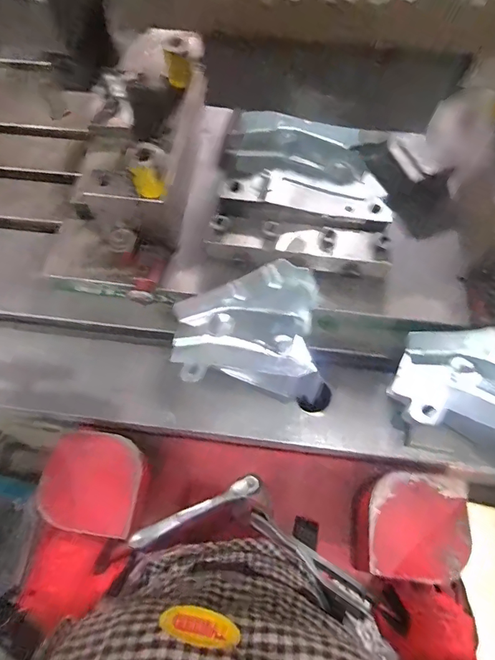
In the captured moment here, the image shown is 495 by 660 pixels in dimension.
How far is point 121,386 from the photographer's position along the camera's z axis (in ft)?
2.127

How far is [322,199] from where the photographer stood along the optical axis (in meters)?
0.625

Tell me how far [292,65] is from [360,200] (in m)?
0.250

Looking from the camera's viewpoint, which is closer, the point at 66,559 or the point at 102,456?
the point at 66,559

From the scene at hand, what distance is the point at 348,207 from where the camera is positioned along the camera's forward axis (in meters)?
0.621

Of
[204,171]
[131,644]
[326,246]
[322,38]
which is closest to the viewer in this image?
[131,644]

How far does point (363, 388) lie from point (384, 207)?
0.861 feet

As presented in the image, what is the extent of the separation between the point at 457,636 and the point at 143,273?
56.6 centimetres

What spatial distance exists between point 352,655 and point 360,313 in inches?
17.10

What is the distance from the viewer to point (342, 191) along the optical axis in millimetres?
625

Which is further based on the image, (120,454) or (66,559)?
(120,454)

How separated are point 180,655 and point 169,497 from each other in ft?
1.230

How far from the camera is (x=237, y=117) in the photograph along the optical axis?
666mm

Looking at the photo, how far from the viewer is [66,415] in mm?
611

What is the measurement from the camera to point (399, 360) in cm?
60.2

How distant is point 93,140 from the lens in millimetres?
743

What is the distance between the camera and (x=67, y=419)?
610 millimetres

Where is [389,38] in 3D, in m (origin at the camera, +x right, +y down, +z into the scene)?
(0.112, -0.230, 0.345)

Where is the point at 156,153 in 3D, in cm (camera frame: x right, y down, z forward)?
(-10.9, -21.2, 52.4)

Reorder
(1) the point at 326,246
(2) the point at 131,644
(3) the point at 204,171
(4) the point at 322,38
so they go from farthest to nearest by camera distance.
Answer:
(3) the point at 204,171, (1) the point at 326,246, (4) the point at 322,38, (2) the point at 131,644

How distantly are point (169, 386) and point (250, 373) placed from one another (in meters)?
0.141

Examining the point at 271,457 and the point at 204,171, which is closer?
the point at 271,457

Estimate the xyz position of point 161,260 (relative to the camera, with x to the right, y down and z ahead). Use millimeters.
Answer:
(-123, -100, 632)
